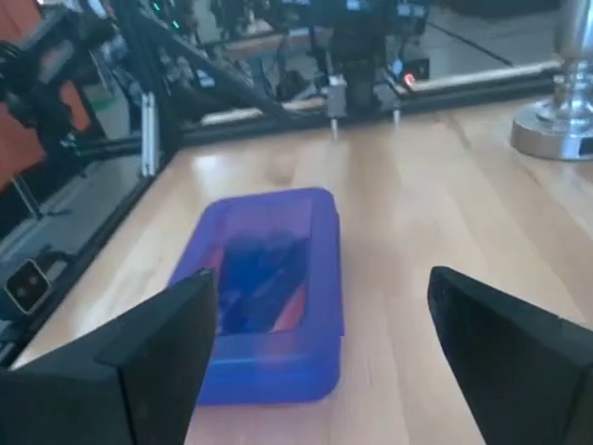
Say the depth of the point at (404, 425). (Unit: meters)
The point at (404, 425) lies at roughly 0.245 m from the camera.

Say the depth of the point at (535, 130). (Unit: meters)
The point at (535, 130) lies at roughly 0.488 m from the camera.

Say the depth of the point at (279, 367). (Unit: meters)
The point at (279, 367) lies at roughly 0.238 m from the camera.

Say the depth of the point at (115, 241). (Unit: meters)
The point at (115, 241) lies at roughly 0.501 m from the camera.

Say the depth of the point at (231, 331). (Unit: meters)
The point at (231, 331) lies at roughly 0.328 m from the camera.

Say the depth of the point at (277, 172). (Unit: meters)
The point at (277, 172) lies at roughly 0.595 m from the camera.

